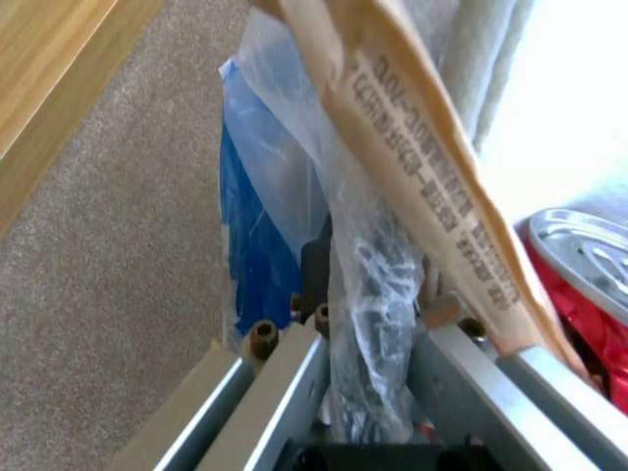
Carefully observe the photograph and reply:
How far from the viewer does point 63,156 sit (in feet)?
1.208

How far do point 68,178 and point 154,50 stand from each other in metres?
0.164

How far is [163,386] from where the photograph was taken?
399 mm

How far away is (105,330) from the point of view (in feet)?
1.223

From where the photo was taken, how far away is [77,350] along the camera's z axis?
14.16 inches

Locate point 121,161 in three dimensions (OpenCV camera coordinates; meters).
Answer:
(-0.238, -0.072, 0.394)

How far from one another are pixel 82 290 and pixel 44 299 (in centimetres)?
3.5

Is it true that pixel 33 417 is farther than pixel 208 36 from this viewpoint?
No

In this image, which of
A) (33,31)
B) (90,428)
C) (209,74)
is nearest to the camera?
(33,31)

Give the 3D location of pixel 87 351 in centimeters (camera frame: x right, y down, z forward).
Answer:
(-25.9, 9.8, 36.4)

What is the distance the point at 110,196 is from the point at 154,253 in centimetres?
7.1

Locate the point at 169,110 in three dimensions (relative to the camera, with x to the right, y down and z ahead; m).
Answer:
(-0.191, -0.129, 0.423)

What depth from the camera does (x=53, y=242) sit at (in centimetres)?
35.8

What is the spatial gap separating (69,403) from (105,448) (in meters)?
0.057

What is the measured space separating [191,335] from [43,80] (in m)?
0.259

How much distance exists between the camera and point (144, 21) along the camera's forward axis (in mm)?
404

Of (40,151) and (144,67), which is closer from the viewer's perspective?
(40,151)

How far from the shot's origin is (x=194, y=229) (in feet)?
1.413

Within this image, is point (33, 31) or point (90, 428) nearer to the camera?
point (33, 31)

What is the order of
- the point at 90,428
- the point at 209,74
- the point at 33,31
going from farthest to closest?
the point at 209,74 → the point at 90,428 → the point at 33,31

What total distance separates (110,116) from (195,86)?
0.111 metres

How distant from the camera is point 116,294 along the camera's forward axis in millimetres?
380

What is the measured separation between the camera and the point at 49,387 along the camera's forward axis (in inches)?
13.63
